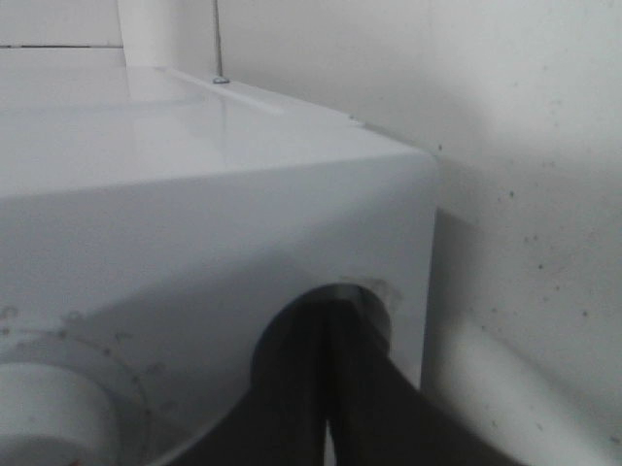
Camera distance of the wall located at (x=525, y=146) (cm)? 10.7 cm.
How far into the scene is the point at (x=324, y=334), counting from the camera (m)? 0.104 m.
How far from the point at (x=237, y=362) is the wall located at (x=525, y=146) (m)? 0.076 m.
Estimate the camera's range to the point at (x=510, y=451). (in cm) 12.3 cm.
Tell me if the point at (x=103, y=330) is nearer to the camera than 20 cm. Yes.
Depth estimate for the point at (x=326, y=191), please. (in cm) 9.6 cm.
